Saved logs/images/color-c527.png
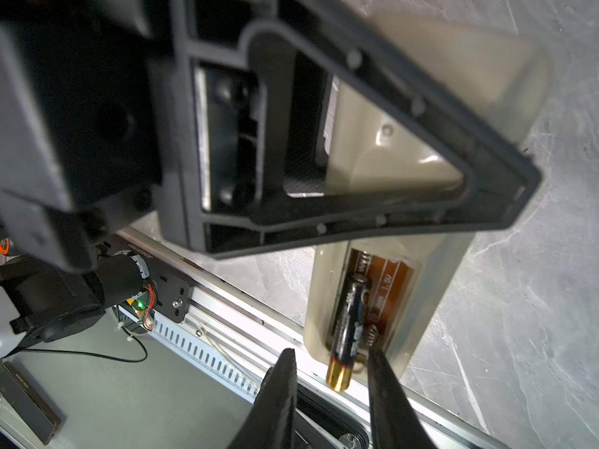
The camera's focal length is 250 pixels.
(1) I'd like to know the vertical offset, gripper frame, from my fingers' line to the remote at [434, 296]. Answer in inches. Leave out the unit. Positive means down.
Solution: -1.0
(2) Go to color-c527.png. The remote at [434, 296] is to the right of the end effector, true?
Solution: yes
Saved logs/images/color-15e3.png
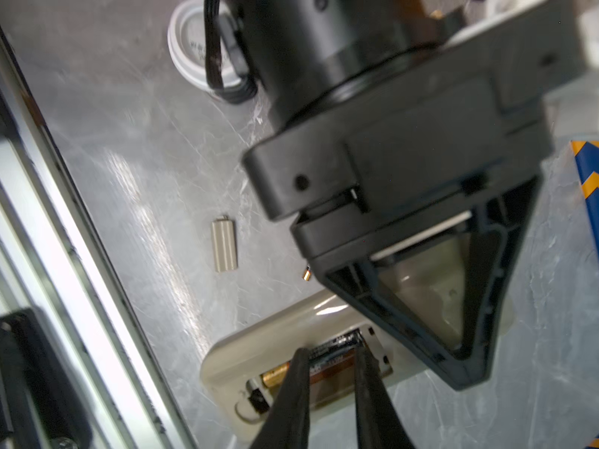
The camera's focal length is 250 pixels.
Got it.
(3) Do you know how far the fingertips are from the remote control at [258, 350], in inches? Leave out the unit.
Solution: 1.2
